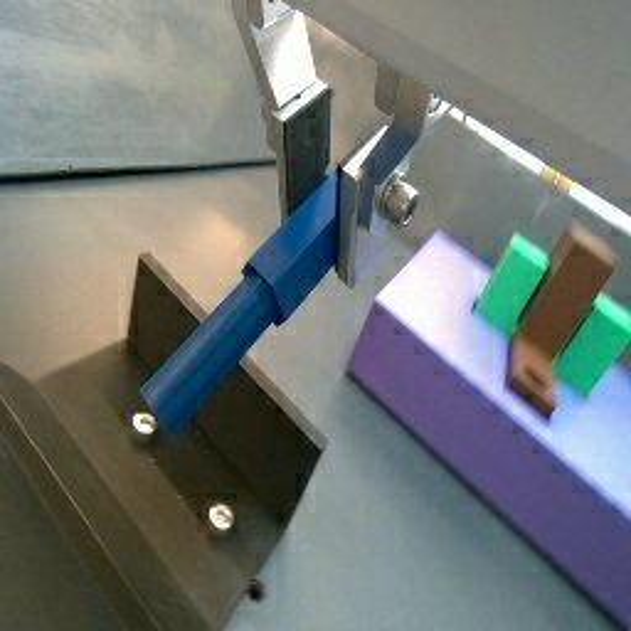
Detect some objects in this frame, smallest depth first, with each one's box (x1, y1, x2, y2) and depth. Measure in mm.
- black metal bracket: [0, 254, 325, 629]; 162 mm
- purple block: [350, 234, 631, 626]; 264 mm
- brown plastic part: [508, 224, 616, 417]; 282 mm
- green block: [555, 293, 631, 397]; 296 mm
- green block: [476, 234, 550, 338]; 314 mm

